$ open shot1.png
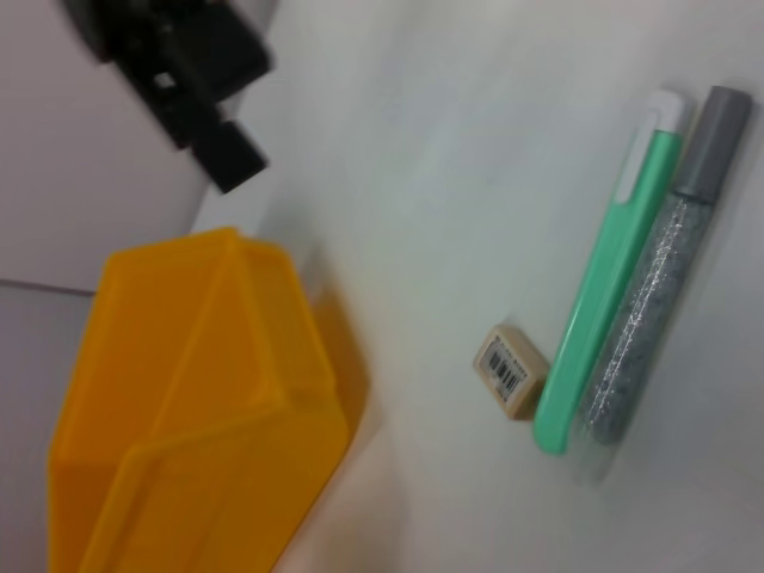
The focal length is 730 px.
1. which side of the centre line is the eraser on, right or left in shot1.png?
right
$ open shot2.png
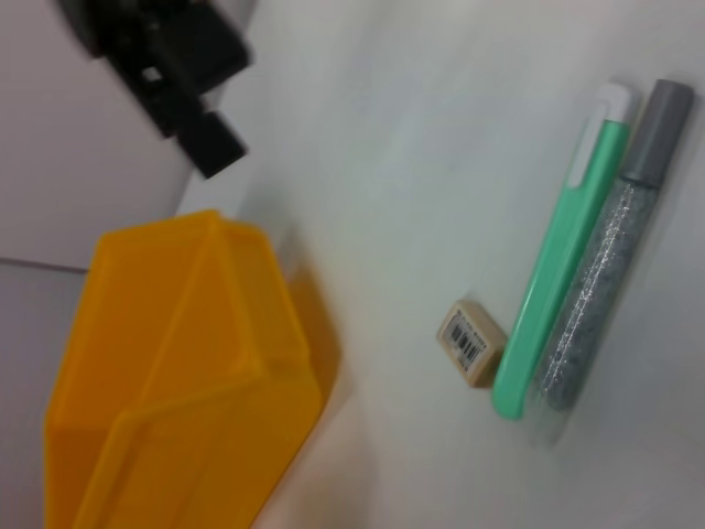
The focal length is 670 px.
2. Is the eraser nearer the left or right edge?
right
